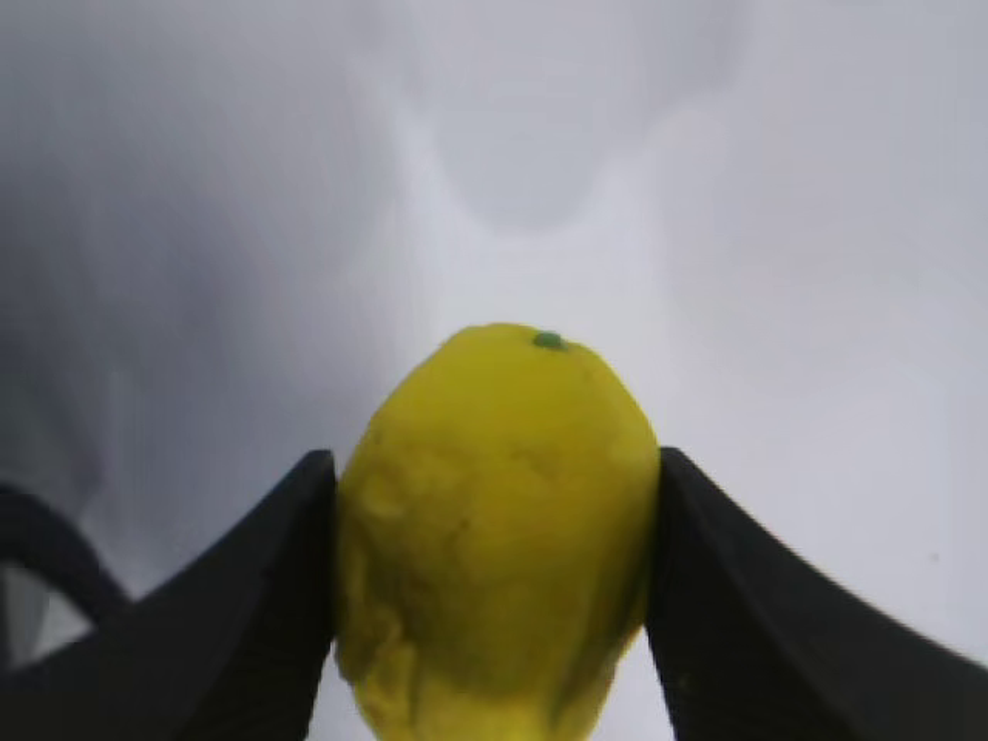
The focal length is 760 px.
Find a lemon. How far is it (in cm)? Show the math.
Location: (499, 494)
Edges: (336, 530), (650, 537)
Size in the image = √((650 − 336)² + (537 − 530)²) = 314 px
True size ≈ 4.3 cm
Depth = focal length × true size / size in the image = 760 × 4.3 / 314 = 10.4 cm
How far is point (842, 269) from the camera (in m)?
0.19
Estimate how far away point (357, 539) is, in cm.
10.1
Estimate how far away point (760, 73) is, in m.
0.19
